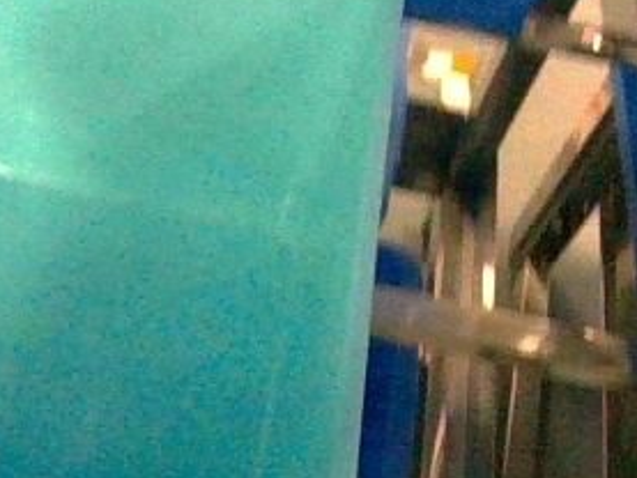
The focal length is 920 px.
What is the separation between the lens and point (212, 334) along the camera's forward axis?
260mm

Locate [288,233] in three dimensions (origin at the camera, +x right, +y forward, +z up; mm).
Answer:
(-9, 272, 1)

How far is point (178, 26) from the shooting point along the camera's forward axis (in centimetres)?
24.7

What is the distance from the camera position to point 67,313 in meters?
0.256

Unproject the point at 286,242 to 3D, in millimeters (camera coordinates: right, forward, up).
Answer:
(-10, 271, -1)

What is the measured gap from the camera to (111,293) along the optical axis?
0.865 ft

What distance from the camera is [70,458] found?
8.92 inches

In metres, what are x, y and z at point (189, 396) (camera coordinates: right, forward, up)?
(-0.035, 0.246, -0.043)

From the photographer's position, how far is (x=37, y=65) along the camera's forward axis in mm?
257

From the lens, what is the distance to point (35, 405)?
0.772 feet

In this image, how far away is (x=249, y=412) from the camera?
0.246 m

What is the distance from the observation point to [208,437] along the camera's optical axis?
0.239 meters
